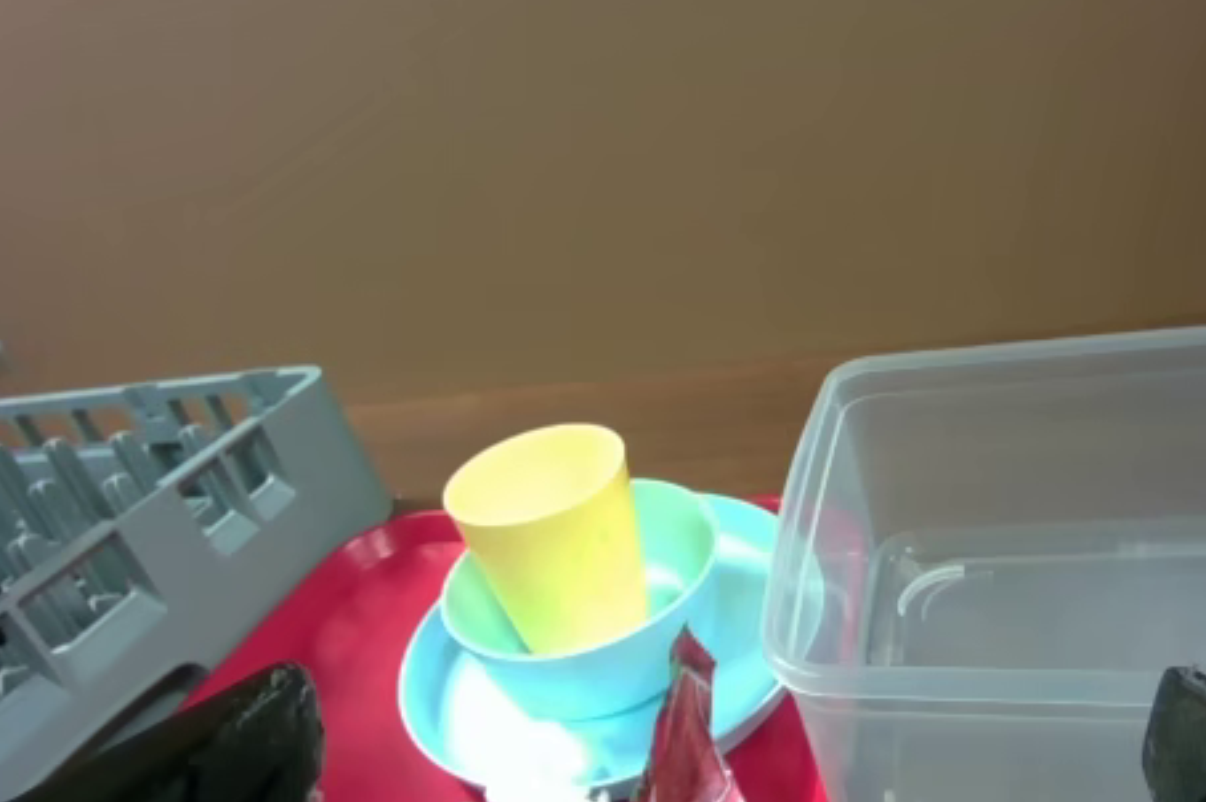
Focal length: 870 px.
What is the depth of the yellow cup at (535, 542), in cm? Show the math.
True span ≈ 6.4 cm
Opposite edges: (472, 554), (637, 524)
Span in pixels = √((637 − 472)² + (554 − 524)²) = 168 px
Depth = focal length × true span / span in pixels = 870 × 6.4 / 168 = 33.1 cm
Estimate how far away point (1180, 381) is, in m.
0.33
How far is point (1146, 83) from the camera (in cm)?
51.7
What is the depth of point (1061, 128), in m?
0.54
